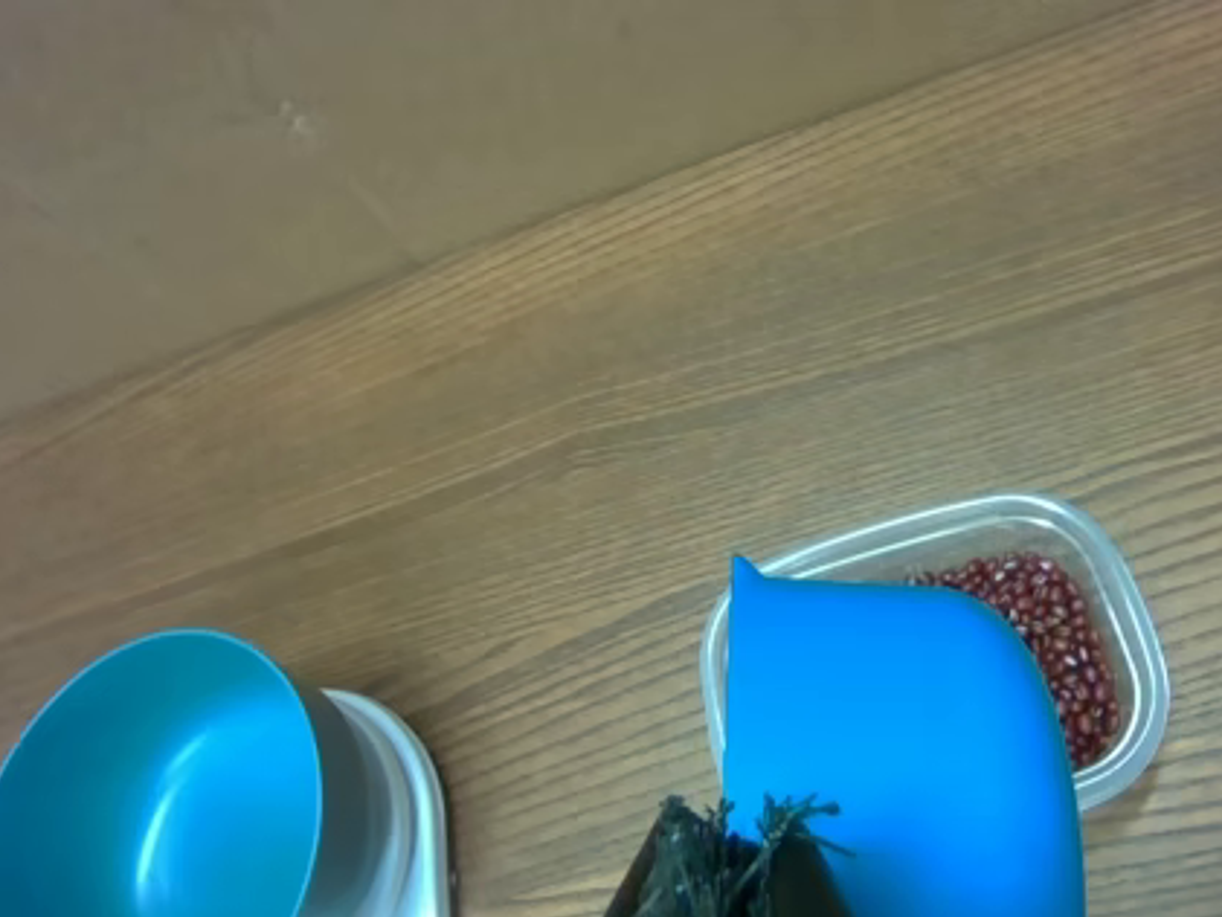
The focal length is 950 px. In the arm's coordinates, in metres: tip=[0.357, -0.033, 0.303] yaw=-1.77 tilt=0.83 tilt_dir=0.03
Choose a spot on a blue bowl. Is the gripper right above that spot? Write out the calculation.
Blue bowl: at (172, 843)
Where the gripper would land: (946, 883)
Error right in the image ≈ -0.346 m
Error up in the image ≈ 0.015 m
Image right, in the arm's axes = (cos(yaw), sin(yaw)) = (cos(-1.77), sin(-1.77)) = (-0.198, -0.980)
Image up, in the arm's axes = (-sin(yaw), cos(yaw)) = (0.980, -0.198)
Move = error right · image right + error up · image up = -0.346 · (-0.198, -0.980) + 0.015 · (0.980, -0.198) = (0.083, 0.336) m
Goal = tip + move = (0.357, -0.033) + (0.083, 0.336) = (0.440, 0.303) m
Distance to move = √(0.083² + 0.336²) = 0.346 m
Lined up (within 0.02 m)? 0.346 ≥ 0.02, so no
